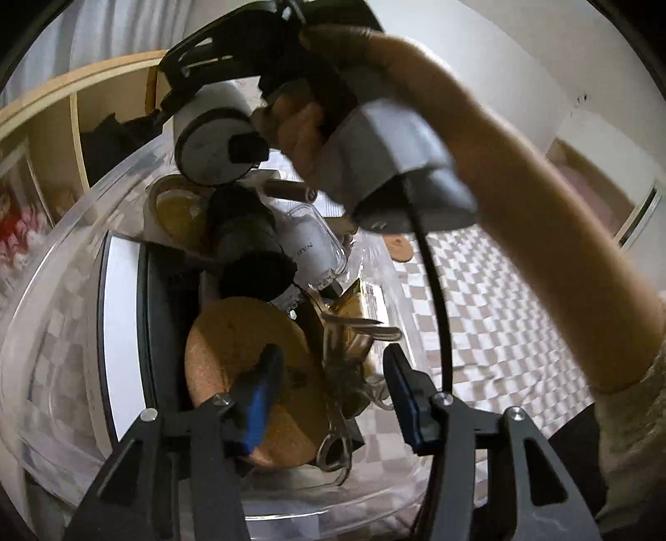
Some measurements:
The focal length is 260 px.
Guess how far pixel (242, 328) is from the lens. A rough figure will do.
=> About 13 centimetres.
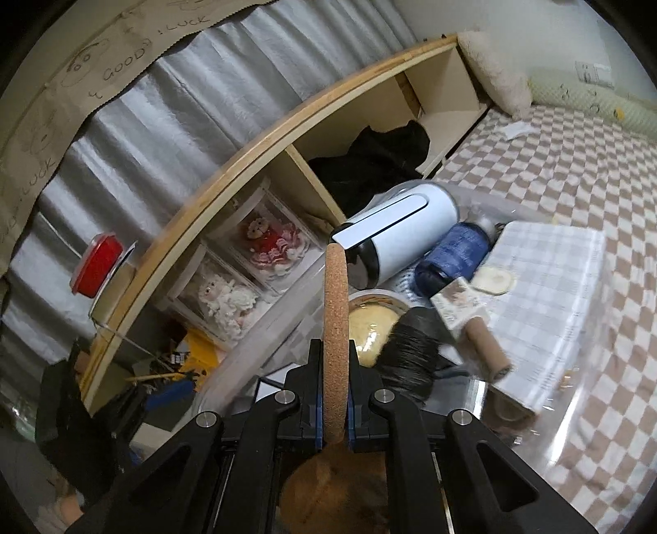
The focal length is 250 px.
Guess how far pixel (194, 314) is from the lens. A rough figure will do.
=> About 43 centimetres.
